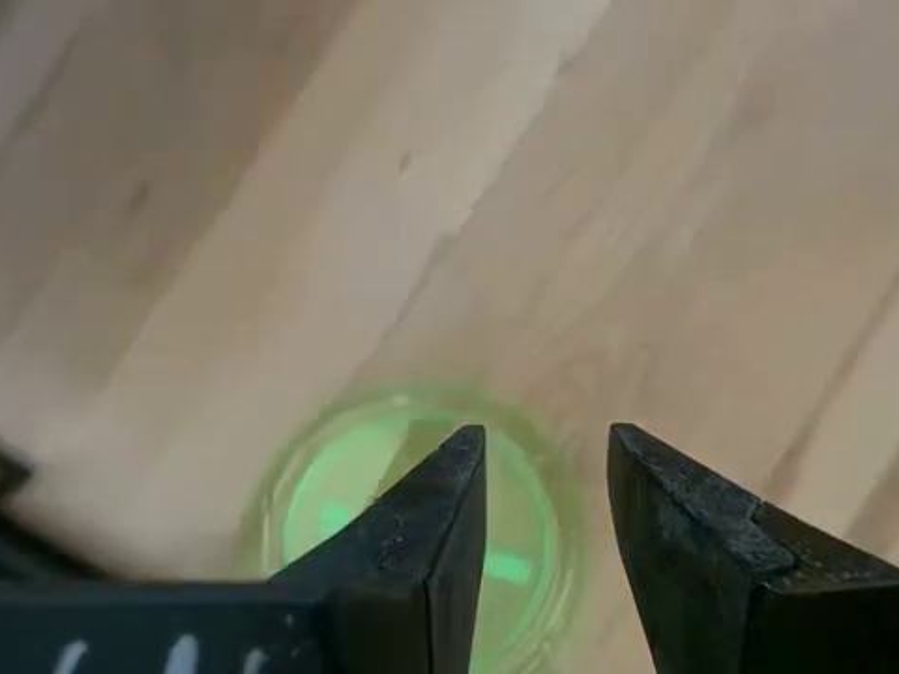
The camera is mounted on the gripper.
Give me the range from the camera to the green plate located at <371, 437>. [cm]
Approx. 27.6 centimeters

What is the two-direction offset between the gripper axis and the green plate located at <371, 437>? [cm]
Left by 7.0 centimeters, down by 7.9 centimeters

